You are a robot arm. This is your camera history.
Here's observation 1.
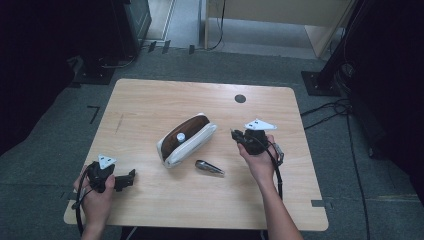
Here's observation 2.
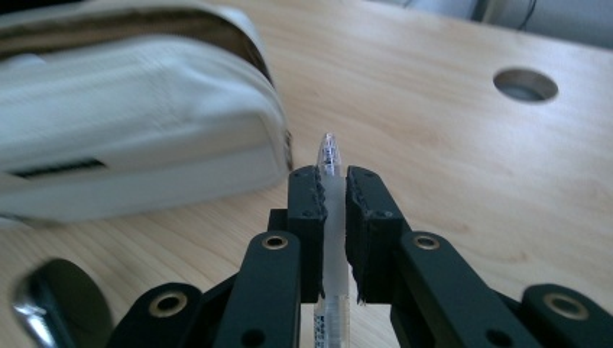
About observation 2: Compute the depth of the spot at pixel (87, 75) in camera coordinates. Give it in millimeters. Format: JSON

{"value_mm": 127}

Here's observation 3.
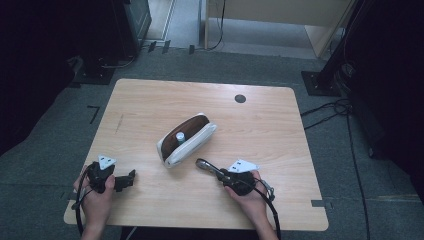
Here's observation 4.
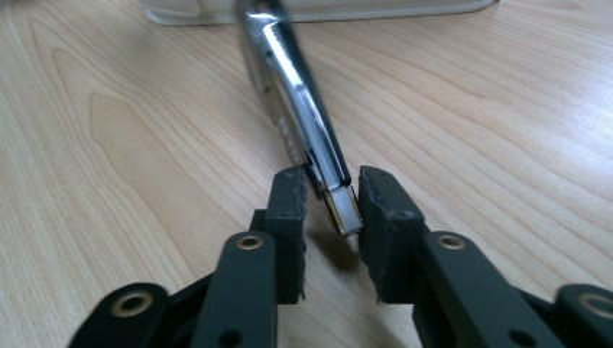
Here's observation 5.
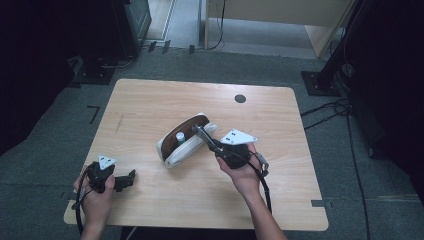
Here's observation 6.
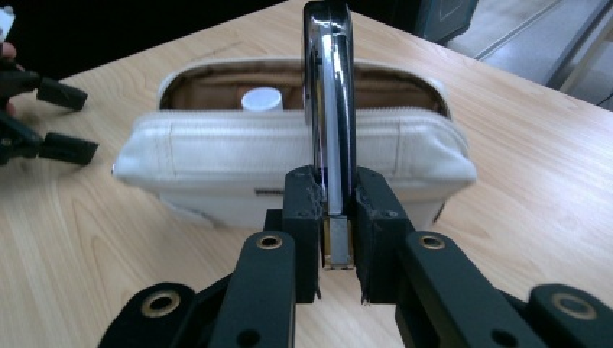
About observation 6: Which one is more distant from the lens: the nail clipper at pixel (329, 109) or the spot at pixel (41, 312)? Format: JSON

{"value": "spot at pixel (41, 312)"}

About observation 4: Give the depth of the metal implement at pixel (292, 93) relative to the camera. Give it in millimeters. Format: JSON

{"value_mm": 85}

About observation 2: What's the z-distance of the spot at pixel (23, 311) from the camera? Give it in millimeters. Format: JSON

{"value_mm": 134}

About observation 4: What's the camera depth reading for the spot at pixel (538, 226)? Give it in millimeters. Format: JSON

{"value_mm": 108}

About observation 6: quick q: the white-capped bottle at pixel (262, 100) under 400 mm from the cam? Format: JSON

{"value": true}

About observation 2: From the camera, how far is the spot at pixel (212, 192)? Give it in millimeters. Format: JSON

{"value_mm": 212}

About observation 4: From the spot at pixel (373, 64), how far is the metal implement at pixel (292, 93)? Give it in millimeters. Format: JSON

{"value_mm": 90}

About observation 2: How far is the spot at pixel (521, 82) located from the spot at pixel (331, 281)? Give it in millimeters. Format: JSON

{"value_mm": 276}

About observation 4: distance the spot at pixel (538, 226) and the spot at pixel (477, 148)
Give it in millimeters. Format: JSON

{"value_mm": 36}

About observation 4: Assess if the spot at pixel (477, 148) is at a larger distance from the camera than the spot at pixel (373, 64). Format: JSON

{"value": false}

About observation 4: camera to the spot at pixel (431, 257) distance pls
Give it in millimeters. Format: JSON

{"value_mm": 65}

